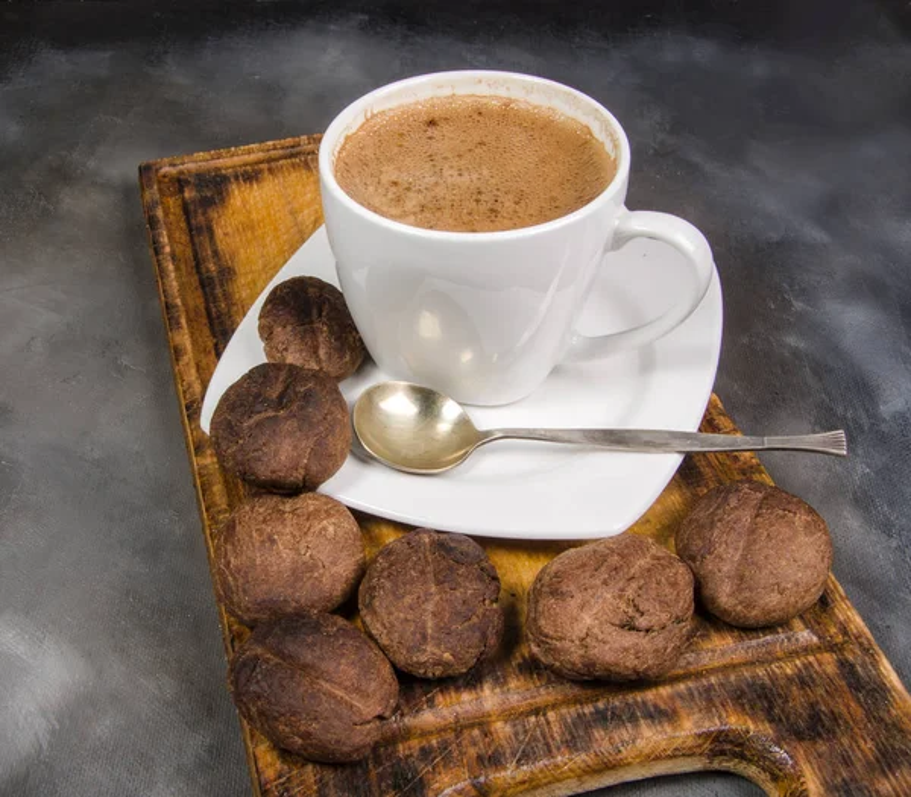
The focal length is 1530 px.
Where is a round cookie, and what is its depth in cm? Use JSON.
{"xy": [611, 611], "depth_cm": 37.2}
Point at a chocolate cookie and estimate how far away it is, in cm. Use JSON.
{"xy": [315, 686], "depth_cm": 35.9}
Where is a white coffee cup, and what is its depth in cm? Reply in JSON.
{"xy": [492, 275], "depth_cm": 39.4}
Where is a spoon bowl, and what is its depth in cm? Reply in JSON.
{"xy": [413, 428], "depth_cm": 42.1}
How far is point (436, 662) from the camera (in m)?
0.369
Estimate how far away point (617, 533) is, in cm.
39.4
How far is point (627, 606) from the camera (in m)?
0.372
